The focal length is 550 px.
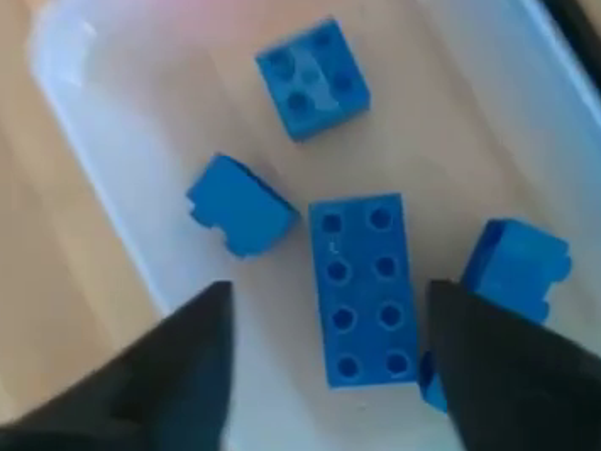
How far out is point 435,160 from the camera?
19.7 centimetres

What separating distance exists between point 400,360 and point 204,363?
117 mm

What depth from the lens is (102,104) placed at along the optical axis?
208 mm

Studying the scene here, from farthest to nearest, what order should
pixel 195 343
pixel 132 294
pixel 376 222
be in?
pixel 132 294 → pixel 376 222 → pixel 195 343

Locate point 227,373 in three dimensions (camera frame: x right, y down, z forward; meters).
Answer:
(-0.012, 0.025, 0.092)

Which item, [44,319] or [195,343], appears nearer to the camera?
[195,343]

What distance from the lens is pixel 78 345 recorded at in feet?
0.712

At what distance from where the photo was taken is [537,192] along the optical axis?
0.192 meters

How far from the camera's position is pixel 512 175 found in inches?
7.61

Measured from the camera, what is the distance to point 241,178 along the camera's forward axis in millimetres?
182

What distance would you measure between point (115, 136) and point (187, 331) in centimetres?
15.1

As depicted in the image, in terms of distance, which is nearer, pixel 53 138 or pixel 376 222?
pixel 376 222

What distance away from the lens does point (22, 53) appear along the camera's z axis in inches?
8.74

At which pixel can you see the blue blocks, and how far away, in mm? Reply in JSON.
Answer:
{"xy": [361, 289], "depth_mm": 182}

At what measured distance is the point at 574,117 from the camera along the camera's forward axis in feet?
0.593

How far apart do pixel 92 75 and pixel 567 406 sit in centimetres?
18.6

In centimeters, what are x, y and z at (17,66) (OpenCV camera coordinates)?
(-11.8, -6.6, 22.2)

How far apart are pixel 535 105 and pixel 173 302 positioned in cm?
14.9
